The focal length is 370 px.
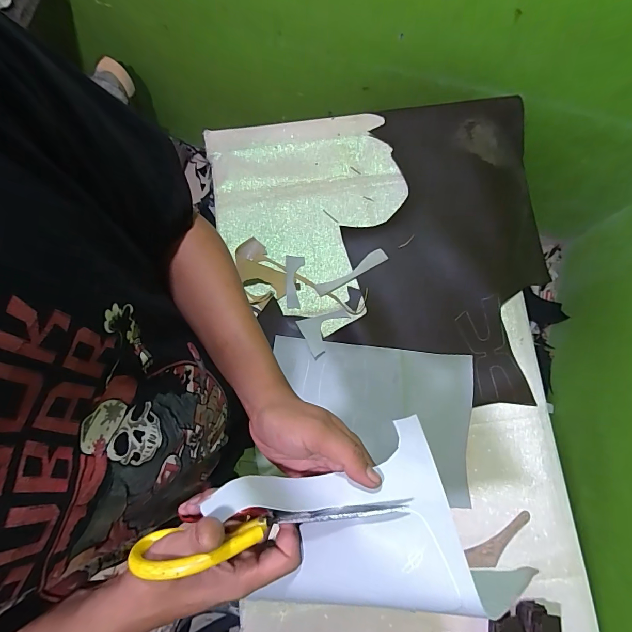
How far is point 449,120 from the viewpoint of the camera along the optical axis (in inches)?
30.60

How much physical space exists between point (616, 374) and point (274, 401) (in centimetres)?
118.1

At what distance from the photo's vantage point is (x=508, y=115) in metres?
0.790

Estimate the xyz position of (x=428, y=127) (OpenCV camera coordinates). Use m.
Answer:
(0.237, -0.398, 0.775)

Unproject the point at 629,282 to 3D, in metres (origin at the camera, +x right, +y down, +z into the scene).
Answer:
(0.916, -0.099, 1.072)

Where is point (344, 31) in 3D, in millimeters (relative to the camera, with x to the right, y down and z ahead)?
(71, -708, 914)

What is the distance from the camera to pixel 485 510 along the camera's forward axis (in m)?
0.657

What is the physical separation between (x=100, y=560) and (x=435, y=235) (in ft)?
2.317

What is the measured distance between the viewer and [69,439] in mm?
247

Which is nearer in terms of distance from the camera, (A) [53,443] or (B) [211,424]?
(A) [53,443]

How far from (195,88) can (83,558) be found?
1.350 metres

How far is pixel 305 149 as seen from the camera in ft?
2.621

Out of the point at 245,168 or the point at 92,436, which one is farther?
the point at 245,168

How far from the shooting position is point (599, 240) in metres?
1.223

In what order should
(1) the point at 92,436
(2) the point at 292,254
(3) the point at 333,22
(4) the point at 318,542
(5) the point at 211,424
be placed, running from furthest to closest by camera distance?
(3) the point at 333,22
(2) the point at 292,254
(5) the point at 211,424
(4) the point at 318,542
(1) the point at 92,436

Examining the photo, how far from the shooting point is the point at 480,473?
670 millimetres

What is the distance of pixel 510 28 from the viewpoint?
770 mm

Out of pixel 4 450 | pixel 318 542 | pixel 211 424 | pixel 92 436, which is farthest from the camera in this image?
pixel 211 424

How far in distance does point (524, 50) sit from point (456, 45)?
0.147 meters

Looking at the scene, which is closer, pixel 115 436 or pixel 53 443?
pixel 53 443

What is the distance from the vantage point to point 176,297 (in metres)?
0.392

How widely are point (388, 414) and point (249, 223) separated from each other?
48.3 cm

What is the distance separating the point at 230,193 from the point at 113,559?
663 millimetres
